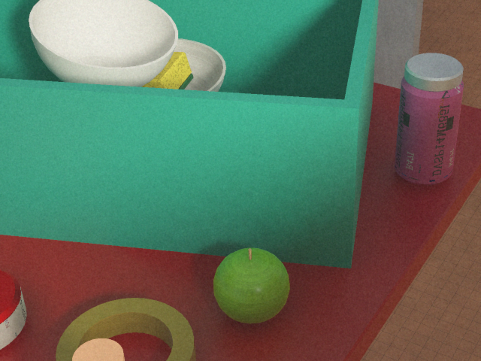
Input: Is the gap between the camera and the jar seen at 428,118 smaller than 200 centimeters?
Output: Yes.
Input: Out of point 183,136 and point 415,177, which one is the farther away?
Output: Point 415,177.
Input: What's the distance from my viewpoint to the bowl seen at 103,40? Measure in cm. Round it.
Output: Roughly 89 centimeters.
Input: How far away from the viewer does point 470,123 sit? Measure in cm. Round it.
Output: Roughly 97 centimeters.
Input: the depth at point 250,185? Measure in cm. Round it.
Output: Roughly 74 centimeters.
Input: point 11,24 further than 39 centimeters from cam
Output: Yes.
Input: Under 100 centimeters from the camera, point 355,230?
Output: Yes.
